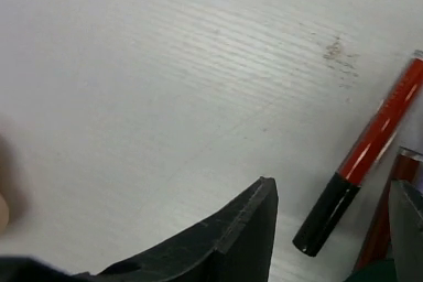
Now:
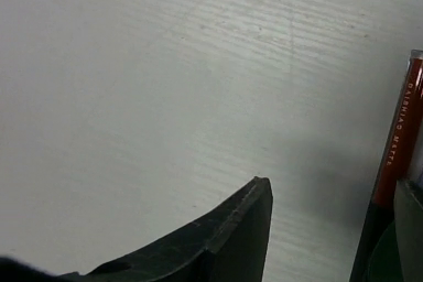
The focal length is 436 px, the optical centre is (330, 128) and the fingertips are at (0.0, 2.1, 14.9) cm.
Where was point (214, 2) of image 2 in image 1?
[278, 108]
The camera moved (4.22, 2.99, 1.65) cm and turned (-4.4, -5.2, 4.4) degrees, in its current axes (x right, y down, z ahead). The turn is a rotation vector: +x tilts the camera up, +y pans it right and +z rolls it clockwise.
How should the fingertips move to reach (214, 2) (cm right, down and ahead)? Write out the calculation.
In image 1: (278, 108)
Lens distortion: small
With the camera's turn undone = (278, 108) rotated by (4.4, 5.2, -4.4) degrees = (315, 77)
Parallax in x = 315 - 214 = 101 px
Pixels from centre = 315 - 330 = -15 px
Depth = (focal length * move right - pixels from centre * move ahead) / parallax = (436 * 4.22 - (-15) * 1.65) / 101 = (1839.92 - (-24.75)) / 101 = 1864.67 / 101 = 18.5 cm
Right of the camera = (x - centre x) * depth / focal length = (214 - 330) * 18.5 / 436 = -4.9 cm
Down from the camera = (y - centre y) * depth / focal length = (2 - 128) * 18.5 / 436 = -5.3 cm
Offset = (right, down, depth) - fingertips = (-4.9, -5.3, 18.5) - (0.0, 2.1, 14.9) = (-4.9, -7.4, 3.6) cm
Between the fingers? no
